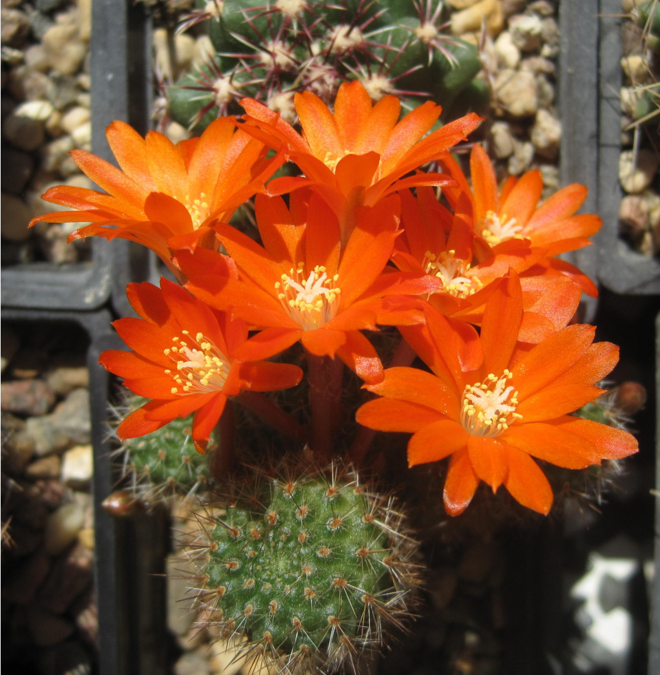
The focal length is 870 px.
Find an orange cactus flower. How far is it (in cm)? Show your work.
Location: (499, 404)
Edge pixels: (367, 388), (634, 438)
Span in pixels = √((634 - 367)² + (438 - 388)²) = 272 px
True span ≈ 3.3 cm
Depth = focal length · true span / span in pixels = 870 · 3.3 / 272 = 10.6 cm
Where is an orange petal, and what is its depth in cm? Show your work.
Location: (501, 325)
Edge pixels: (493, 373), (512, 272)
Span in pixels = √((512 - 493)² + (373 - 272)²) = 103 px
True span ≈ 1.2 cm
Depth = focal length · true span / span in pixels = 870 · 1.2 / 103 = 10.1 cm
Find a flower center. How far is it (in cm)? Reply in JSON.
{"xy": [309, 295], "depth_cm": 11.0}
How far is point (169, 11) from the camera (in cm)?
16.0
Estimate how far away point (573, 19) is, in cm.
15.3
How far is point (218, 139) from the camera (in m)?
0.115
